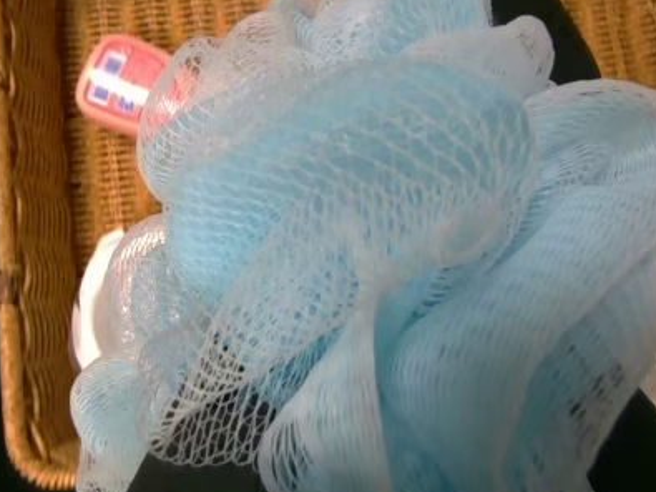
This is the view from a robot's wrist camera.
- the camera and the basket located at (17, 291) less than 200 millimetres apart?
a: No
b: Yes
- a
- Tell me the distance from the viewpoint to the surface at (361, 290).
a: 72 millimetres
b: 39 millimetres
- a
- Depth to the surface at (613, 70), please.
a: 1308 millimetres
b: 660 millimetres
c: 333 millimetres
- c
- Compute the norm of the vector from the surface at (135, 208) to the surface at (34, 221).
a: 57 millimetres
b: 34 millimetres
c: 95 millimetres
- a
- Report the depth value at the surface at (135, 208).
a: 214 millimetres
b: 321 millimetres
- b
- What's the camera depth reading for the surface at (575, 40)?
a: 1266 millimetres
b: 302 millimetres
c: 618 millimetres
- b
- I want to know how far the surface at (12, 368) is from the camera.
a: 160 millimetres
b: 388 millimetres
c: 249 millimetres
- c
